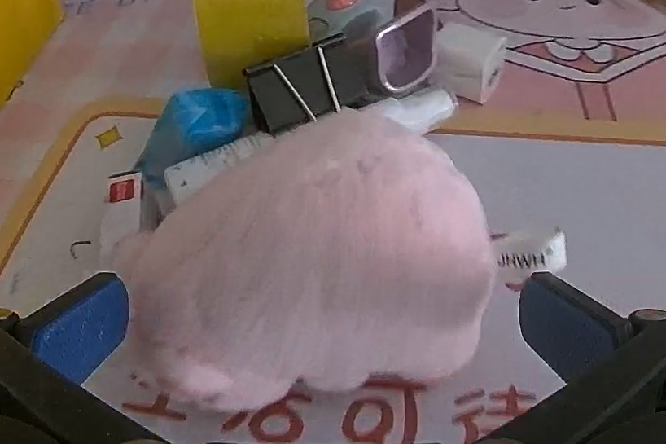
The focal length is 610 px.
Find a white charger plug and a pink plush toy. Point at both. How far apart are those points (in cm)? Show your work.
White charger plug: pixel (469, 65), depth ≈ 25.9 cm
Pink plush toy: pixel (319, 260), depth ≈ 14.1 cm
Offset in the image plane ≈ 8.8 cm
Depth offset = 25.9 - 14.1 = 11.8 cm
Total distance = sqrt(offset in the image plane^2 + depth offset^2) = sqrt(8.8^2 + 11.8^2) = 14.7 cm
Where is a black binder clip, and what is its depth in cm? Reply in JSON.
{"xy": [300, 87], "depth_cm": 22.1}
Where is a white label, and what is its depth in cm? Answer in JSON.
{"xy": [531, 257], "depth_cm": 15.5}
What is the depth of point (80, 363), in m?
0.103
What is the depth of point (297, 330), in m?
0.142
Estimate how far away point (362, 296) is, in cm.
14.2
